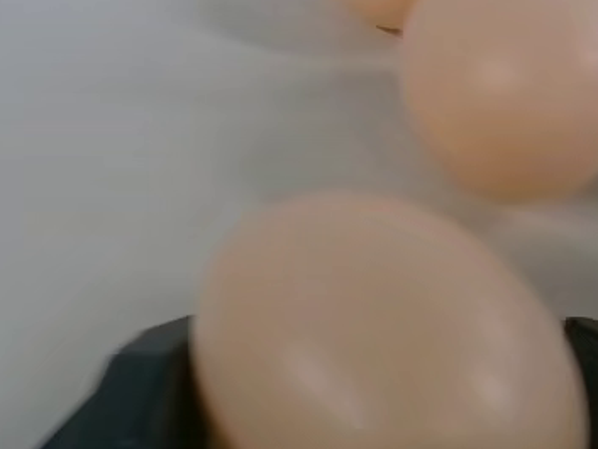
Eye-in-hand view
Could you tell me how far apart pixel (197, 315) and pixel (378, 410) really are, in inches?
It's about 1.1 inches.

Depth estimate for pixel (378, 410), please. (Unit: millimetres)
About 66 millimetres from the camera.

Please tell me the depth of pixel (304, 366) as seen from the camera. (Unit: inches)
2.7 inches or so.

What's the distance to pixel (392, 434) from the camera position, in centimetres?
Roughly 6.5 centimetres.

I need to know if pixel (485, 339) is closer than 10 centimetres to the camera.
Yes.

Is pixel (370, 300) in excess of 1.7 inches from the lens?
Yes.

